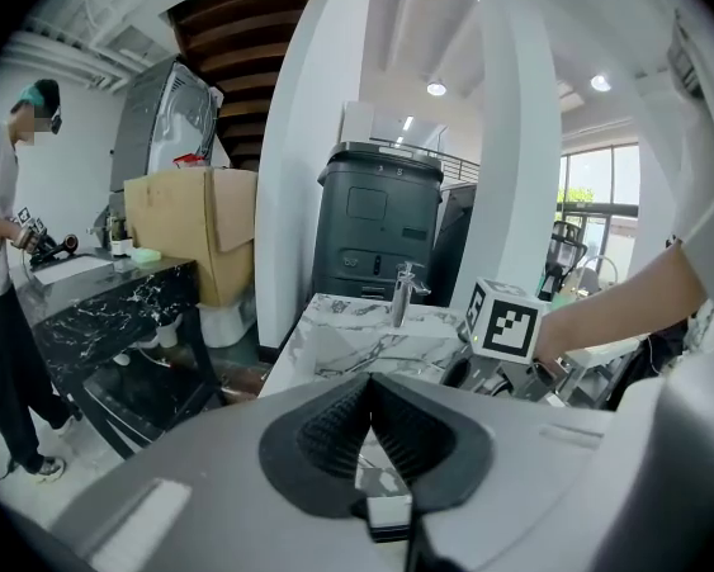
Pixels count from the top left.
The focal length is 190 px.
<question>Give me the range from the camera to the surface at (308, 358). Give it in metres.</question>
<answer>0.370</answer>
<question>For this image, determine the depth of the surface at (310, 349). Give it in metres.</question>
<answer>0.370</answer>
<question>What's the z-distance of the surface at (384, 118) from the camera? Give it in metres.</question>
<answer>4.102</answer>
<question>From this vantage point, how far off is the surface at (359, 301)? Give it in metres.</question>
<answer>0.530</answer>
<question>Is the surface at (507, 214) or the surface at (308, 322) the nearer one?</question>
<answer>surface at (308, 322)</answer>
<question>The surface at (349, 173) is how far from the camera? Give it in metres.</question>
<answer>0.716</answer>
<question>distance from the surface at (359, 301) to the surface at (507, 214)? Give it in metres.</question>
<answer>0.528</answer>
